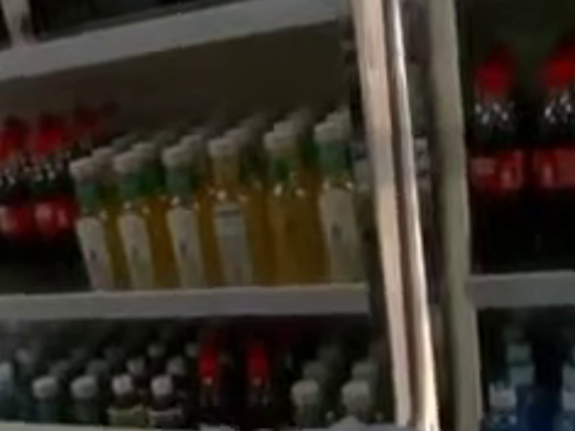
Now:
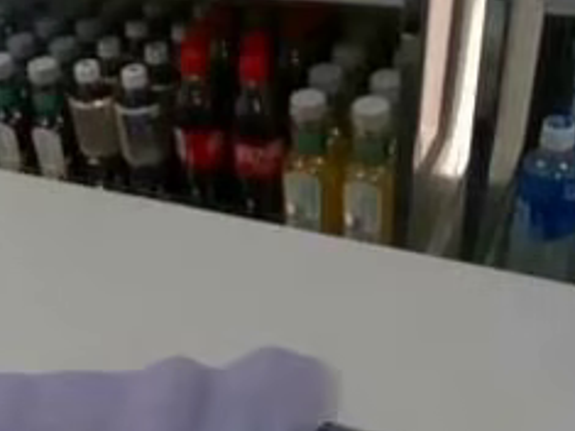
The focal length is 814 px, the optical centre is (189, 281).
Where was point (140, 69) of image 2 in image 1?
[166, 379]
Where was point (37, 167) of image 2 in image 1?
out of view
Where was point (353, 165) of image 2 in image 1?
out of view
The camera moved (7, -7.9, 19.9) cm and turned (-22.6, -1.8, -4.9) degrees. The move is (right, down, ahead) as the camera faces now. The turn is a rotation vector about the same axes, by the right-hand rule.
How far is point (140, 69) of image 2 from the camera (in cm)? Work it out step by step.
In image 1: (166, 379)
Lens distortion: small
With the camera's turn undone = (166, 379) rotated by (22.6, 1.8, 4.9) degrees = (197, 51)
Parallax in x = 197 - 140 = 57 px
Pixels from centre = 197 - 189 = 8 px
Depth = (focal length * move right - pixels from centre * move ahead) / parallax = (814 * 7 - 8 * 19.9) / 57 = (5698 - 159.2) / 57 = 5538.8 / 57 = 97.2 cm
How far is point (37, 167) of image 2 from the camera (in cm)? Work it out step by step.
In image 1: out of view, so can't triangulate
Depth by eye ~ 112.1 cm
